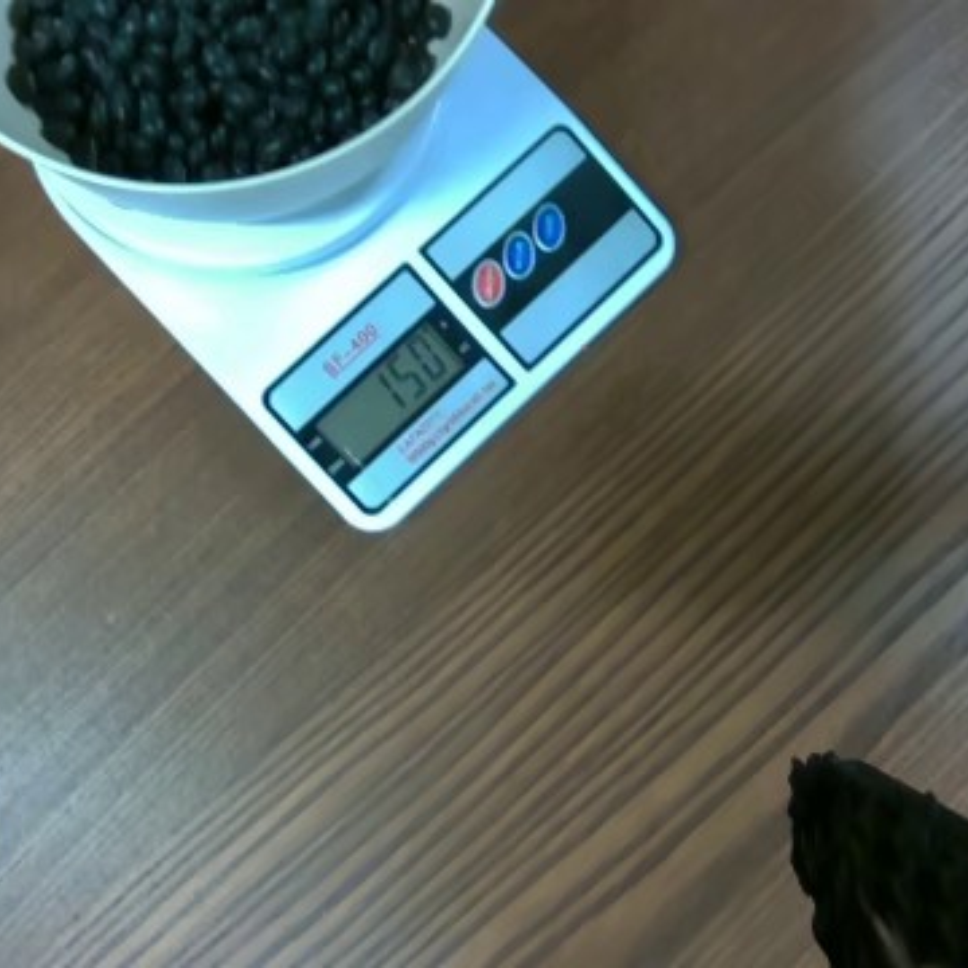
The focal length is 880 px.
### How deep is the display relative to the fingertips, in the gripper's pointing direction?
Roughly 210 mm.

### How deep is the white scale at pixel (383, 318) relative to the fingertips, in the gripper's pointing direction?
Roughly 217 mm.

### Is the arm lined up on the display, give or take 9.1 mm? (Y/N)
N.

